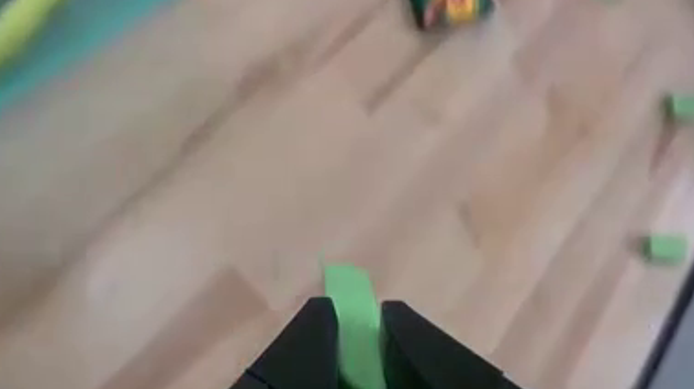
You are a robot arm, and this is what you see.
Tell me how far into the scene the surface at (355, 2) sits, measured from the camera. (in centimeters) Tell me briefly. I'd estimate 37.3 centimeters.
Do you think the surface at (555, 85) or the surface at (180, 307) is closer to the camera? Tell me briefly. Closer: the surface at (180, 307)
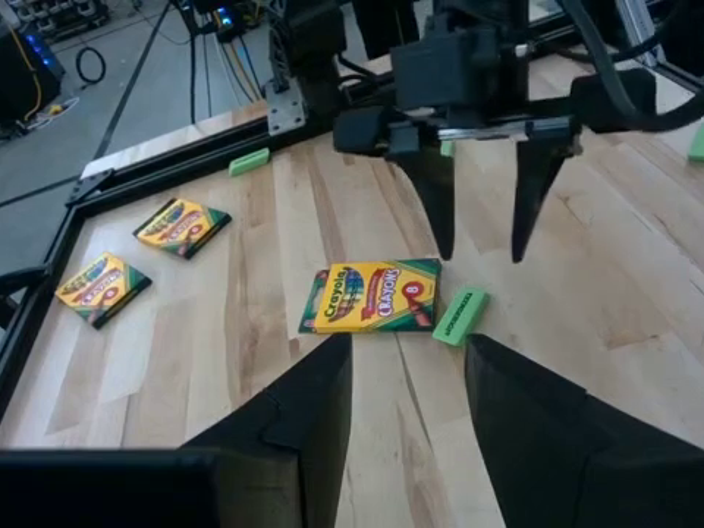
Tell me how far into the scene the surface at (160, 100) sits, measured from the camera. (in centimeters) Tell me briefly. I'd estimate 340.4 centimeters.
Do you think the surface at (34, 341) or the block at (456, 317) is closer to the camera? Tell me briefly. Closer: the block at (456, 317)
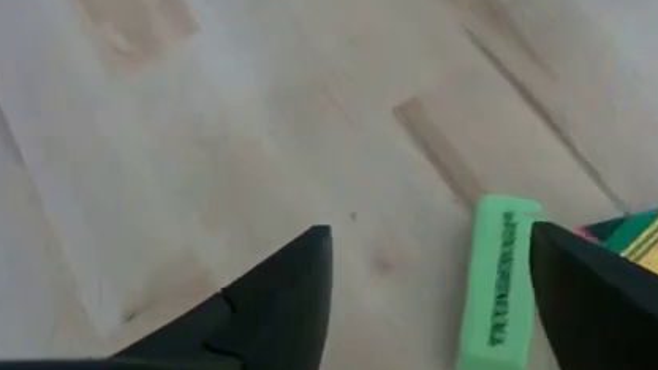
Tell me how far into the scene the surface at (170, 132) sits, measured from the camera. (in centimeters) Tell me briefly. I'd estimate 21.2 centimeters.
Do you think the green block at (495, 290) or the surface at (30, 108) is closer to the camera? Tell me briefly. Closer: the green block at (495, 290)
